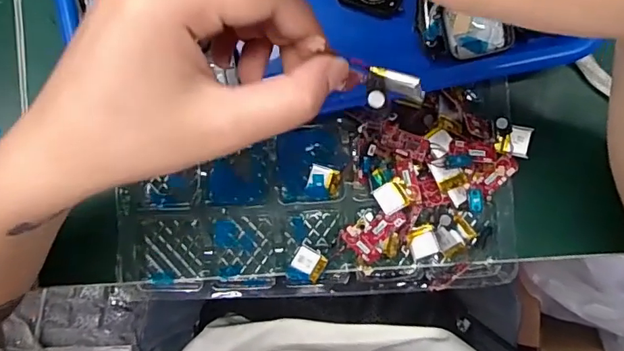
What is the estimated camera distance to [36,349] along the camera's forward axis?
900mm

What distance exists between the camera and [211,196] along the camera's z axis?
1.145ft

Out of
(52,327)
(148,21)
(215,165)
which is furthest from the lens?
(52,327)

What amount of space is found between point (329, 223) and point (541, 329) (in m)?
0.558

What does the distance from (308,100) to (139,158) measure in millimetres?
64

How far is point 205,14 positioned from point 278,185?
0.191 metres

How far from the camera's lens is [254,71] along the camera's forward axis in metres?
0.208

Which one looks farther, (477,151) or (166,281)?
(166,281)

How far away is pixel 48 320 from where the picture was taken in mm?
897

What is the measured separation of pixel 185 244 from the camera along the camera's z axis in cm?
35.0

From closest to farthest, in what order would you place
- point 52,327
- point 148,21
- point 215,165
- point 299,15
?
point 148,21, point 299,15, point 215,165, point 52,327

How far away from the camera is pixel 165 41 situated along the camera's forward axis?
6.16 inches

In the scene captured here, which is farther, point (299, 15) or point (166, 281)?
point (166, 281)

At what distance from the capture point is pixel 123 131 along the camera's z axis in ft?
0.568

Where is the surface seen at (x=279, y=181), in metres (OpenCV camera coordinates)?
(-0.022, 0.004, 0.341)

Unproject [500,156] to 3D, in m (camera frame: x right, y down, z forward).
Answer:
(0.119, -0.012, 0.317)

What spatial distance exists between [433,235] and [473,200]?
0.034 meters

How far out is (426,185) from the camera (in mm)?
322

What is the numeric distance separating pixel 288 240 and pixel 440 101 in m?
0.136

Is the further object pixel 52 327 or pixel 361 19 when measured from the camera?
pixel 52 327

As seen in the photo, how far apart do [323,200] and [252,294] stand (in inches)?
3.10

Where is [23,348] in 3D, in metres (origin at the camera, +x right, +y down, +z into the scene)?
(-0.514, 0.309, 0.896)

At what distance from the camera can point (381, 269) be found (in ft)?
1.111
